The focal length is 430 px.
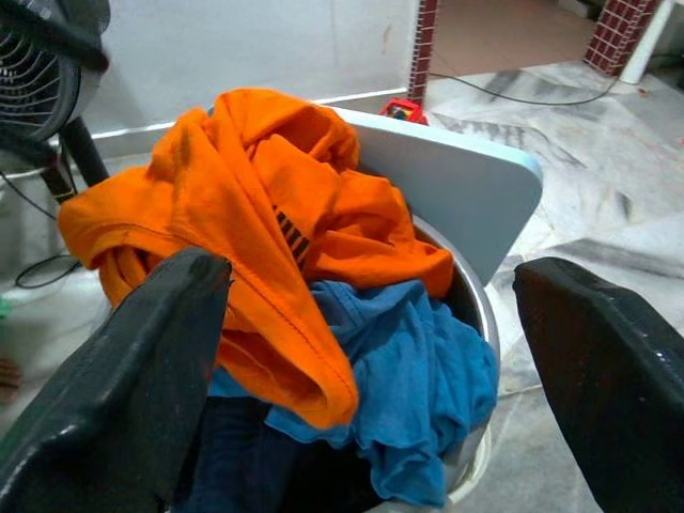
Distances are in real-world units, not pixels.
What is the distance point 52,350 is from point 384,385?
3.162 feet

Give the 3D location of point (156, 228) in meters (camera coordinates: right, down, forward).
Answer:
(-0.107, -0.015, 0.252)

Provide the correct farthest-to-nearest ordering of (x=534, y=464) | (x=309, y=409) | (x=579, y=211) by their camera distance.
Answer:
(x=579, y=211)
(x=534, y=464)
(x=309, y=409)

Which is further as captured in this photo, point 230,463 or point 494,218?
point 494,218

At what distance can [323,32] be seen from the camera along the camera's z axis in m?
1.30

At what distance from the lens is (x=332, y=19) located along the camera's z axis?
1284mm

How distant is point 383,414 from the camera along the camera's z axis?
263 mm

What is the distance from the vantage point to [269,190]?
265 millimetres

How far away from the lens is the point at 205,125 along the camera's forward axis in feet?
0.95

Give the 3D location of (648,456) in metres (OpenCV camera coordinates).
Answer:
(0.044, 0.029, 0.063)

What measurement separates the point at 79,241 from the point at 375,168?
0.27 meters

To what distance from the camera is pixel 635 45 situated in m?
1.60

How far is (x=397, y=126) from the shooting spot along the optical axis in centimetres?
41.0

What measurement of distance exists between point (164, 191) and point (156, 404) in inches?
9.15

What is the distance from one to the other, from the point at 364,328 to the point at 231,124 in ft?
0.52

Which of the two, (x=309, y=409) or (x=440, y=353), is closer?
(x=309, y=409)

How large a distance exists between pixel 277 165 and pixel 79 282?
1.02 metres

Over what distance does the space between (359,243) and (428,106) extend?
1.41 meters

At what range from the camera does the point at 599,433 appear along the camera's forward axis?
0.07 m

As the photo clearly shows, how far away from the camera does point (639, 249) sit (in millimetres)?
1120

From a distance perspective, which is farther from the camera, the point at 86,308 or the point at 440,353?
the point at 86,308

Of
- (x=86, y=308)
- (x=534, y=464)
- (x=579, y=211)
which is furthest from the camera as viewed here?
(x=579, y=211)

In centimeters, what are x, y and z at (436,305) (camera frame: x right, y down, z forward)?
(7.5, 4.0, 33.9)
